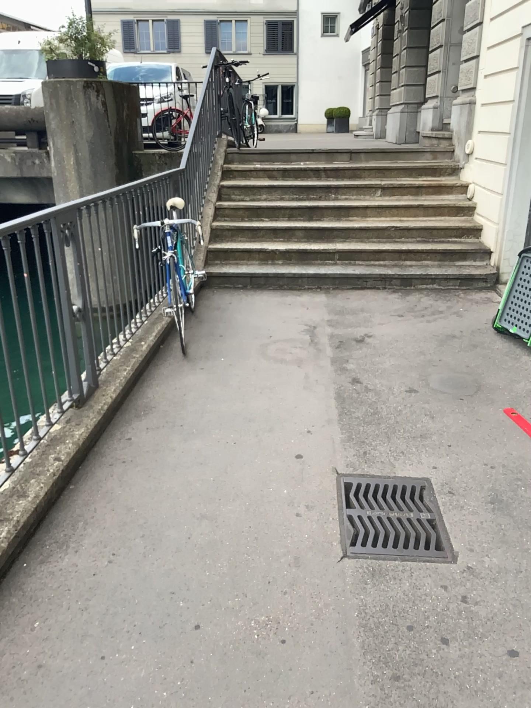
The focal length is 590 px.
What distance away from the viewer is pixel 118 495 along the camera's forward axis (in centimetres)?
256

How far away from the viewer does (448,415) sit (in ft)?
10.6

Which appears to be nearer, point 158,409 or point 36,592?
point 36,592

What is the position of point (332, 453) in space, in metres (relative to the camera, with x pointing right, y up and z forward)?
(0.33, -0.53, 2.89)

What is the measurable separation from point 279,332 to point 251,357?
0.55 metres

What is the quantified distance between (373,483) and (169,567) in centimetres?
101

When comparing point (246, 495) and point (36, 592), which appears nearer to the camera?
point (36, 592)

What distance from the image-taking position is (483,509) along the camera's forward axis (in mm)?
2453

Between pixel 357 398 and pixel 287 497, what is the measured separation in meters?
1.09

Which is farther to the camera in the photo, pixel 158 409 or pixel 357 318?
pixel 357 318

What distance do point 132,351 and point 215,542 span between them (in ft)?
5.74

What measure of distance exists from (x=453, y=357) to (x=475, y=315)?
96cm

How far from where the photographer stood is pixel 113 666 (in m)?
1.75

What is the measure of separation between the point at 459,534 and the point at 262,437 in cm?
109

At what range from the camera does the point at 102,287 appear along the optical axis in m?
3.38

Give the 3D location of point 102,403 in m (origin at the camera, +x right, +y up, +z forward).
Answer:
(-0.85, -0.30, 3.09)

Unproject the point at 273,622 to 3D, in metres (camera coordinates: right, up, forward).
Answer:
(0.03, -0.89, 1.90)

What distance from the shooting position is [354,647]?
1817mm

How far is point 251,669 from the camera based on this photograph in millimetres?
1740

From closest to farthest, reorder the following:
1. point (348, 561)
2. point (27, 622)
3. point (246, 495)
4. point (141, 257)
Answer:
point (27, 622), point (348, 561), point (246, 495), point (141, 257)

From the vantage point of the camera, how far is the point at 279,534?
2324 mm

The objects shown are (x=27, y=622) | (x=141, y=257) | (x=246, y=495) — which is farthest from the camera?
(x=141, y=257)

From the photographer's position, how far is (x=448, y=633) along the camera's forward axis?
186cm
